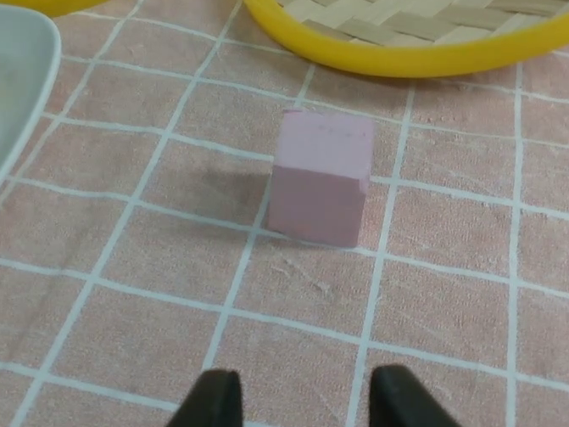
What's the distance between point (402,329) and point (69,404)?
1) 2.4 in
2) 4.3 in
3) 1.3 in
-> 2
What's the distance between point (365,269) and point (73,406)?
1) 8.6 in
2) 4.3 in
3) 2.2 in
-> 2
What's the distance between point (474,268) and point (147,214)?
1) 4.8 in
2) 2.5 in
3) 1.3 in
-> 1
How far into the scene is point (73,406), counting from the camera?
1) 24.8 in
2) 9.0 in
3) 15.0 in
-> 2
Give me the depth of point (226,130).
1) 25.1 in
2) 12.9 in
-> 2
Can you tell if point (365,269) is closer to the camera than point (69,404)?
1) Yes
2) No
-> 2
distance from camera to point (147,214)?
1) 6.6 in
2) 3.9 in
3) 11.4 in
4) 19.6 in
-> 3
